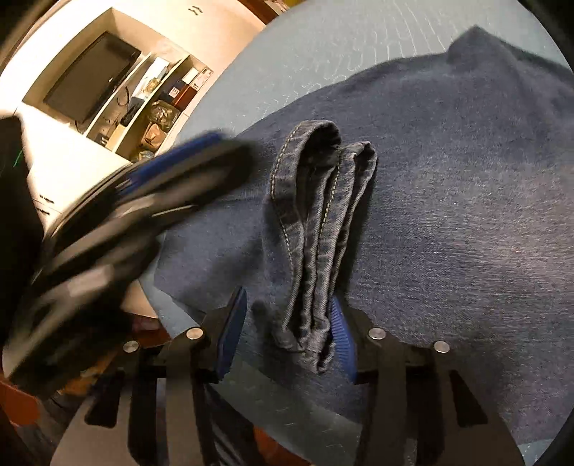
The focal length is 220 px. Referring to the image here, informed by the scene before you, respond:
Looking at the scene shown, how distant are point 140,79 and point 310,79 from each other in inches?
73.15

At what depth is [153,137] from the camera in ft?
4.049

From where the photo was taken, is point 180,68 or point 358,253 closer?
point 358,253

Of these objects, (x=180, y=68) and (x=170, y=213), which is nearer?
(x=170, y=213)

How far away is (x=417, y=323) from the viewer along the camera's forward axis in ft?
0.353

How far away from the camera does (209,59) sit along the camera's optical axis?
1302 mm

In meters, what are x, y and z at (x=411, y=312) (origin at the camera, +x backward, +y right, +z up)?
(-0.112, 0.072, -0.044)

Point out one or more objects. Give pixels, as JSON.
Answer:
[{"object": "dark screen", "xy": [90, 79]}, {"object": "pants", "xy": [448, 179]}]

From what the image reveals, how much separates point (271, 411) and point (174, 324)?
0.208m

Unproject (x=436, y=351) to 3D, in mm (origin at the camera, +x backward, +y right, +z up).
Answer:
(-60, 54, -41)

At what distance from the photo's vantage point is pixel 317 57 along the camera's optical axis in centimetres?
30.4

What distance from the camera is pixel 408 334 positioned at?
108 mm

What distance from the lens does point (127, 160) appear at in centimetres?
116.4

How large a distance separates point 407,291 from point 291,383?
0.109 m

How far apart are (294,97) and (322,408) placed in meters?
0.367

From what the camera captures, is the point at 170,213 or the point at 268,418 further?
the point at 268,418

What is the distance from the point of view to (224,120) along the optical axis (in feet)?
1.386

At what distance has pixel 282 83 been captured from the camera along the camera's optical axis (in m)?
0.324
